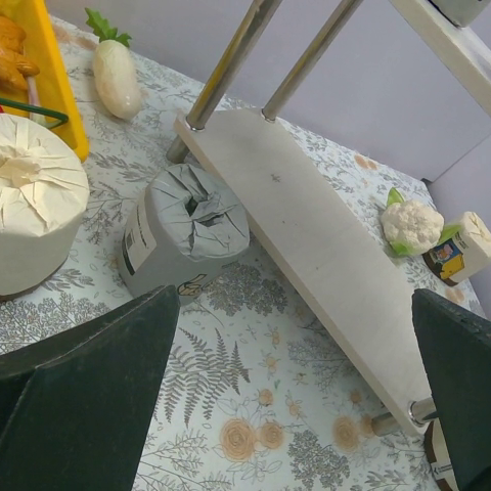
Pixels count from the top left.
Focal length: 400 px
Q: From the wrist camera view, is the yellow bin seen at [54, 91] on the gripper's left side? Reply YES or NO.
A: YES.
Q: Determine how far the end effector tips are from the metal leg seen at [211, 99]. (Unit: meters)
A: 0.411
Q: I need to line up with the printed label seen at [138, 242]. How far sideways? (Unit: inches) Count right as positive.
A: -6.0
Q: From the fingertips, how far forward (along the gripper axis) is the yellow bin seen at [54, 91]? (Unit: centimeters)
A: 33.2
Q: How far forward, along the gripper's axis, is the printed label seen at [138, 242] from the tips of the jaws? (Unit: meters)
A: 0.167
